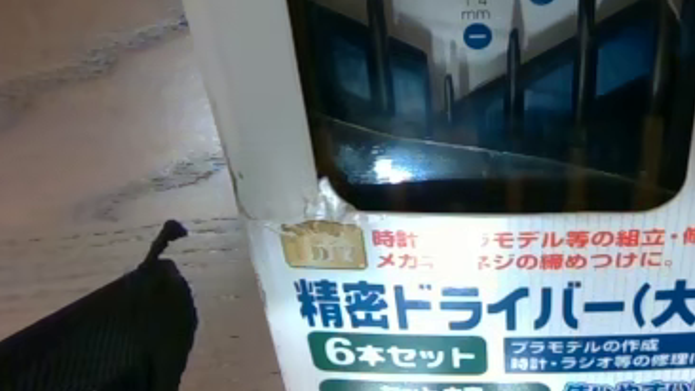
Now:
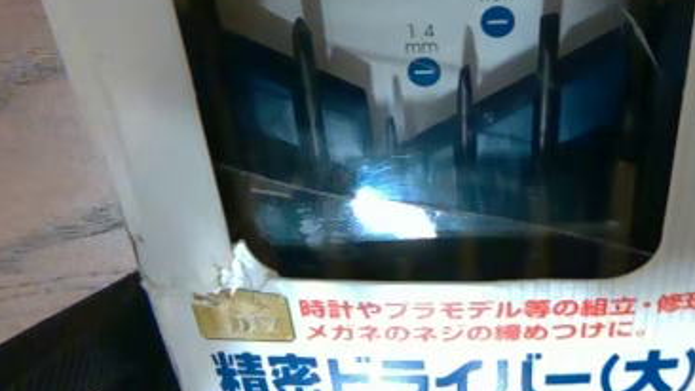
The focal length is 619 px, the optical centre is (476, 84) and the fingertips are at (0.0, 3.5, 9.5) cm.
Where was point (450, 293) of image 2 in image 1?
[502, 224]
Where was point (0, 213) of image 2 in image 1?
[103, 166]
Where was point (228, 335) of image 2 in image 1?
[310, 263]
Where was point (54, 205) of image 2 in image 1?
[149, 159]
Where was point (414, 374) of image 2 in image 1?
[469, 301]
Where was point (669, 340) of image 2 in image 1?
[694, 270]
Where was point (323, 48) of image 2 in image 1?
[391, 16]
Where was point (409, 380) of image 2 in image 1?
[464, 306]
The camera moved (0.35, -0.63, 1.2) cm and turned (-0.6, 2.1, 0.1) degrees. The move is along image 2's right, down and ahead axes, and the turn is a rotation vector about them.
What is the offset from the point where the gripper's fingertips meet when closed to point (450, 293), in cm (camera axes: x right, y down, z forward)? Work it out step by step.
Same point in image 1: (502, 224)
Lens distortion: small
With the camera's turn undone = (502, 224) rotated by (0.6, -2.1, -0.1) degrees = (480, 217)
Shift in y = 217 - 293 = -76 px
Pixels from centre = 217 - 84 = 133 px
Depth = (focal length * move down - pixels from centre * move ahead) / shift = (619 * (-0.63) - 133 * 1.2) / (-76) = (-389.97 - 159.6) / (-76) = -549.57 / (-76) = 7.2 cm
Right of the camera = (x - centre x) * depth / focal length = (450 - 476) * 7.2 / 619 = -0.3 cm
Down from the camera = (y - centre y) * depth / focal length = (293 - 84) * 7.2 / 619 = 2.4 cm
From the fingertips = (right, down, depth) - fingertips = (-0.3, 2.4, 7.2) - (0.0, 3.5, 9.5) = (-0.3, -1.1, -2.3) cm
Would the fingertips close on that exact spot? no
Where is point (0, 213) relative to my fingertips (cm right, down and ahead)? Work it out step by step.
Same point in image 1: (103, 166)
Lens distortion: small
With the camera's turn undone = (103, 166) rotated by (0.6, -2.1, -0.1) degrees = (72, 162)
Shift in x = 72 - 0 = 72 px
Pixels from centre = 72 - 476 = -404 px
Depth = (focal length * move right - pixels from centre * move ahead) / shift = (619 * 0.35 - (-404) * 1.2) / 72 = (216.65 - (-484.8)) / 72 = 701.45 / 72 = 9.7 cm
Right of the camera = (x - centre x) * depth / focal length = (0 - 476) * 9.7 / 619 = -7.5 cm
Down from the camera = (y - centre y) * depth / focal length = (213 - 84) * 9.7 / 619 = 2.0 cm
From the fingertips = (right, down, depth) - fingertips = (-7.5, 2.0, 9.7) - (0.0, 3.5, 9.5) = (-7.5, -1.5, 0.2) cm
Would the fingertips close on that exact spot? no
